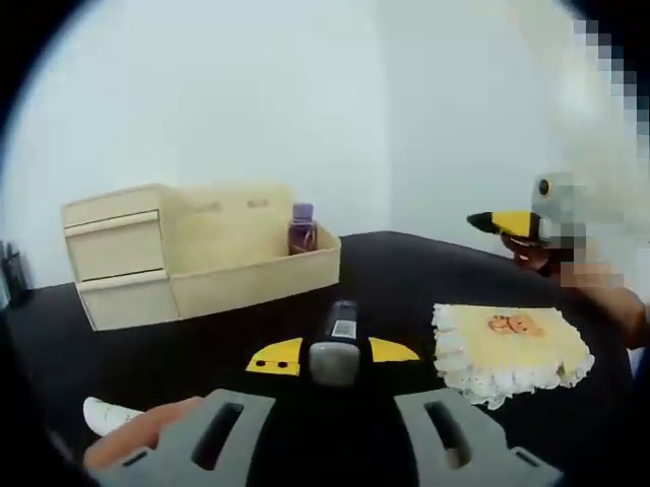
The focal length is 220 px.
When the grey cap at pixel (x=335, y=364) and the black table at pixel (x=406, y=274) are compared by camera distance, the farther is the black table.
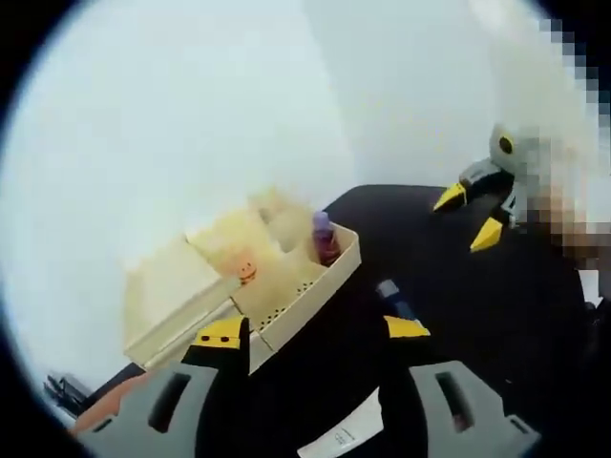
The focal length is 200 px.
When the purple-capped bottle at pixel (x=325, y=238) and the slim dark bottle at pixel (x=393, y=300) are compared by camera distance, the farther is the purple-capped bottle.
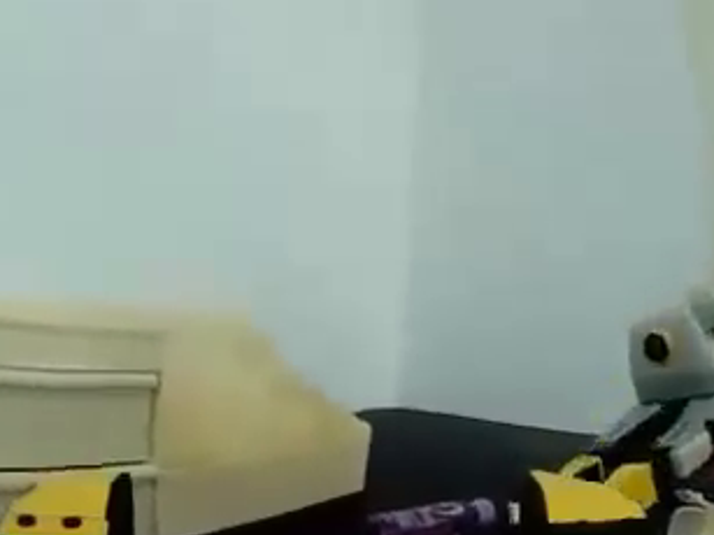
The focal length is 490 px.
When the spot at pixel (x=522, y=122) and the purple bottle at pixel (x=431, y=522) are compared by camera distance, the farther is the spot at pixel (x=522, y=122).
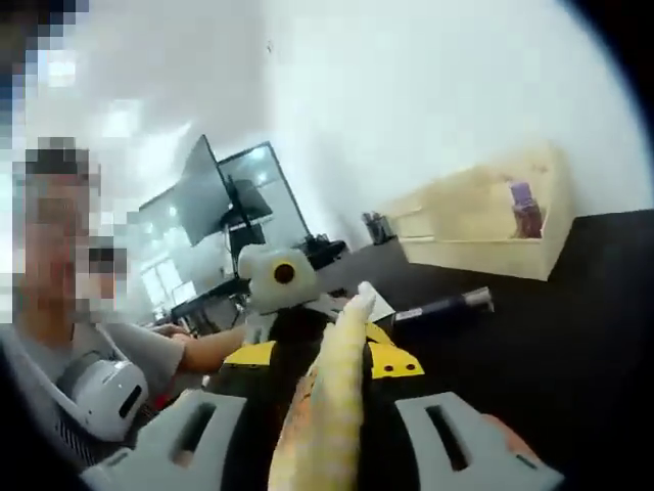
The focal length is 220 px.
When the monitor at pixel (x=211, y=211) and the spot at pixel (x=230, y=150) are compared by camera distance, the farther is the spot at pixel (x=230, y=150).
